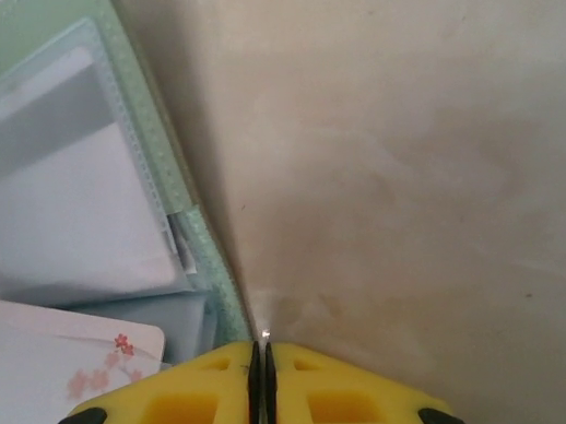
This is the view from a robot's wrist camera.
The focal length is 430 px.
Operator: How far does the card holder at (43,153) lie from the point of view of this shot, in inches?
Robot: 3.9 inches
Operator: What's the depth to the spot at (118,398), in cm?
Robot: 6.7 centimetres
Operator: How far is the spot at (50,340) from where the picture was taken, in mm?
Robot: 95 millimetres
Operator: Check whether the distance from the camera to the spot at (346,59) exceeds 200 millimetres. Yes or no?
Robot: No
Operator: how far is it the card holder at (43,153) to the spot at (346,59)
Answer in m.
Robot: 0.073 metres
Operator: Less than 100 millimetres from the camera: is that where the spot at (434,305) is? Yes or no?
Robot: Yes
